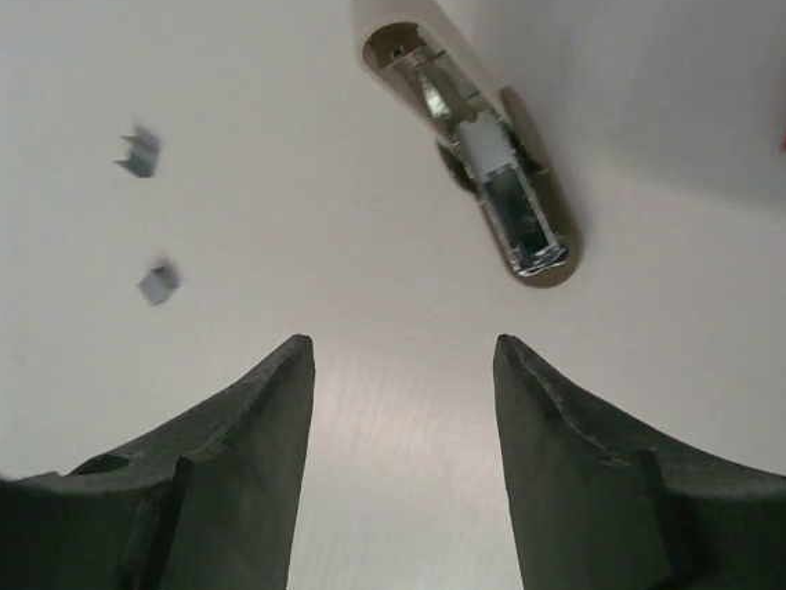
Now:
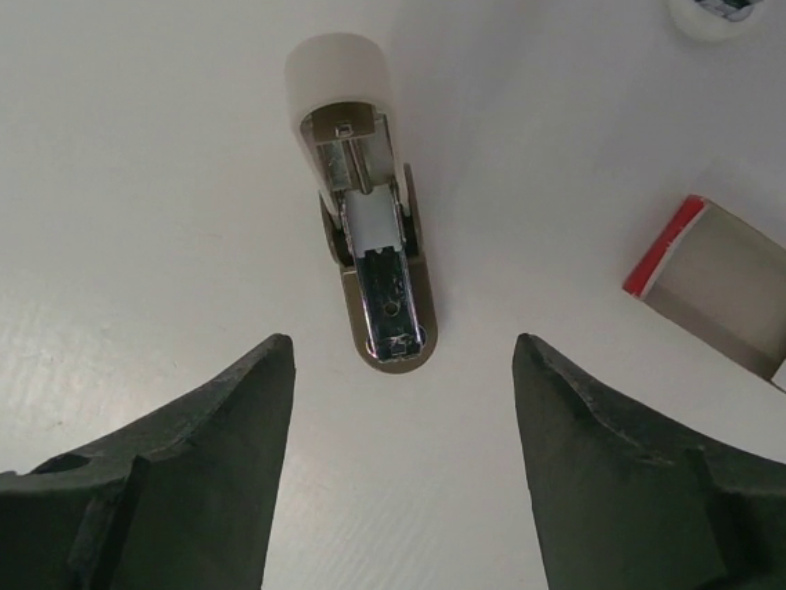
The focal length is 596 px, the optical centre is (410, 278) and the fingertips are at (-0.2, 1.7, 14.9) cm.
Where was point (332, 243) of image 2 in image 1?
[453, 173]
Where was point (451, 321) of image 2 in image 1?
[594, 225]
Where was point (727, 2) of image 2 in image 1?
out of view
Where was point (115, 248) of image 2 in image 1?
[310, 227]
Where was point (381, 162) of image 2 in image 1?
[463, 83]
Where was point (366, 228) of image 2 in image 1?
[481, 154]
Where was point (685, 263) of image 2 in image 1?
out of view
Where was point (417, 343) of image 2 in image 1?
[559, 253]
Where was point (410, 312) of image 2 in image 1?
[543, 225]
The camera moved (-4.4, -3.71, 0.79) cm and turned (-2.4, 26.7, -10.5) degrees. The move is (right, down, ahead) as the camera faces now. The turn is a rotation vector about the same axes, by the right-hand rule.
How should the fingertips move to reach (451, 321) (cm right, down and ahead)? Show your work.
Match in image 1: (594, 225)
Lens distortion: small
With the camera's turn undone = (594, 225) rotated by (2.4, -26.7, 10.5) degrees = (320, 210)
Parallax in x = 320 − 451 = -131 px
Pixels from centre = 320 − 410 = -90 px
Depth = (focal length × move right − pixels from centre × move ahead) / parallax = (596 × (-4.4) − (-90) × 0.79) / (-131) = (-2622.4 − (-71.1)) / (-131) = -2551.3 / (-131) = 19.5 cm
Right of the camera = (x − centre x) × depth / focal length = (451 − 410) × 19.5 / 596 = 1.3 cm
Down from the camera = (y − centre y) × depth / focal length = (321 − 278) × 19.5 / 596 = 1.4 cm
Offset = (right, down, depth) − fingertips = (1.3, 1.4, 19.5) − (-0.2, 1.7, 14.9) = (1.5, -0.3, 4.6) cm
Between the fingers? no
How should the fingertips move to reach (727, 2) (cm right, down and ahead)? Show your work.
Match in image 1: out of view, so can't triangulate
Depth by eye ≈ 17.3 cm
Right of the camera = (x − centre x) × depth / focal length = (727 − 410) × 17.3 / 596 = 9.2 cm
Down from the camera = (y − centre y) × depth / focal length = (2 − 278) × 17.3 / 596 = -8.0 cm
Offset = (right, down, depth) − fingertips = (9.2, -8.0, 17.3) − (-0.2, 1.7, 14.9) = (9.4, -9.7, 2.4) cm
Between the fingers? no
